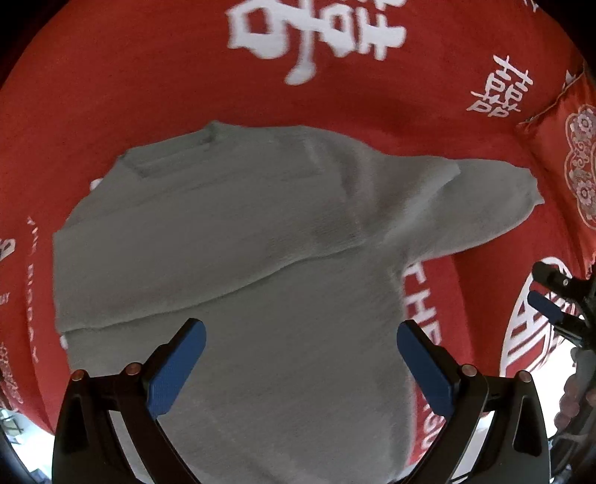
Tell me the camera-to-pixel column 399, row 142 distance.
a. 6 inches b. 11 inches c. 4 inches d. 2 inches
b

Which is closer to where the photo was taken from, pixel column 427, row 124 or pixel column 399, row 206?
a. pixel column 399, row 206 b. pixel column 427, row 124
a

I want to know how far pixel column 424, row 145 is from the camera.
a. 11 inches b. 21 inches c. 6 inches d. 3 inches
a

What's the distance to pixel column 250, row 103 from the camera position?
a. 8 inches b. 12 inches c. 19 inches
a

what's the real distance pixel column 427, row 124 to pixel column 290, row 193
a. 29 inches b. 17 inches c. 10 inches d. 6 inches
c

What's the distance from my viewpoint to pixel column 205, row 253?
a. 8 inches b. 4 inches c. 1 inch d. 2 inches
a

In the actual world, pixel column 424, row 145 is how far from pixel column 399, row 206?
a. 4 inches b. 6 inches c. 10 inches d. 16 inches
b

